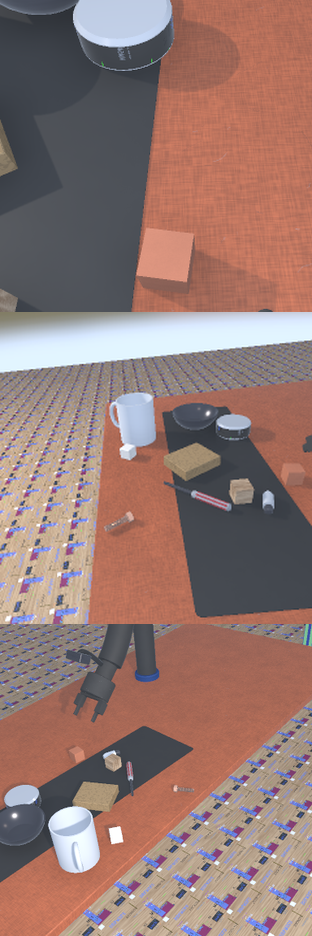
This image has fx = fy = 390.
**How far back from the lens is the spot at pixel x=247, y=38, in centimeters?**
36.5 cm

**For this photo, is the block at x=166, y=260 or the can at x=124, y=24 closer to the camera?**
the block

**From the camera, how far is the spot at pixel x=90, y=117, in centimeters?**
33.2 cm

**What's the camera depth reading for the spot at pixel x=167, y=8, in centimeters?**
34.3 cm

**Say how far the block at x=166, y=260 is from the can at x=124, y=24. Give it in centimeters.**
20.2 cm

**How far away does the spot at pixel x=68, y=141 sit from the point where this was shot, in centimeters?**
32.1 cm

